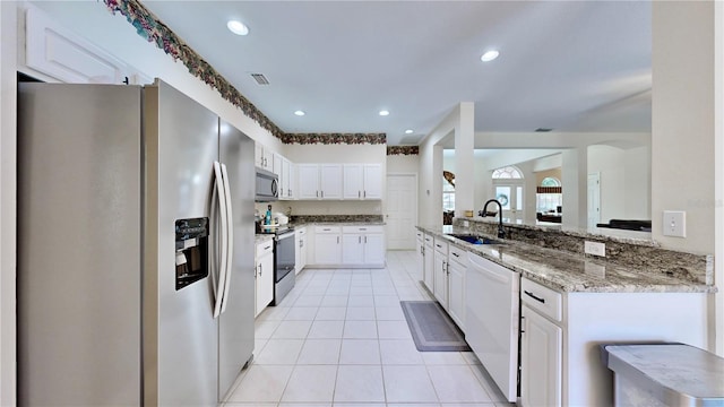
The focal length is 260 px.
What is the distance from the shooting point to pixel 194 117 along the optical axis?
1.31 metres

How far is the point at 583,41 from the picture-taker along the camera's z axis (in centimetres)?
232

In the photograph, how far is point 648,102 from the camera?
3.81 metres

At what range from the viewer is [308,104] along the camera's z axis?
12.6 feet

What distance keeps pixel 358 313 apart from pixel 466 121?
120 inches

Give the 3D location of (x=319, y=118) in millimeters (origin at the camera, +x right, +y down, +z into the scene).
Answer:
(-740, -1491, 4480)

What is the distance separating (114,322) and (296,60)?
2514 mm

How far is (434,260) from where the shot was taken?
3164mm

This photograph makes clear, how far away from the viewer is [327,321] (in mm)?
2775

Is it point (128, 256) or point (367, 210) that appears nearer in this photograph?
point (128, 256)

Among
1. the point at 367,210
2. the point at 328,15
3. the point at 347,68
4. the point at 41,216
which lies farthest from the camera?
the point at 367,210

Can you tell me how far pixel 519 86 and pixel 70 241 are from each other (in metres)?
4.22

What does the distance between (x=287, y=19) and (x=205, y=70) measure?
1.25m

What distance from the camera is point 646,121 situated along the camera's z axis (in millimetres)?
4680

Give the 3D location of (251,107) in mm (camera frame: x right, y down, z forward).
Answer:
(-1667, -1445, 3879)

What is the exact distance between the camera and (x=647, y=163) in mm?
5551

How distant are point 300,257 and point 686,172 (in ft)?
14.3

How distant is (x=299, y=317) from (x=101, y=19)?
9.61 feet

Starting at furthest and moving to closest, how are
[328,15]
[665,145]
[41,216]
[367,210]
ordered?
1. [367,210]
2. [328,15]
3. [665,145]
4. [41,216]

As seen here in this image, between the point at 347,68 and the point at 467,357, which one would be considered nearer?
the point at 467,357

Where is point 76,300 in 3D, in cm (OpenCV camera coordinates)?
(-119, 40, 107)

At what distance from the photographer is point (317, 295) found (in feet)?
11.7

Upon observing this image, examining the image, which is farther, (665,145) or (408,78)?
(408,78)
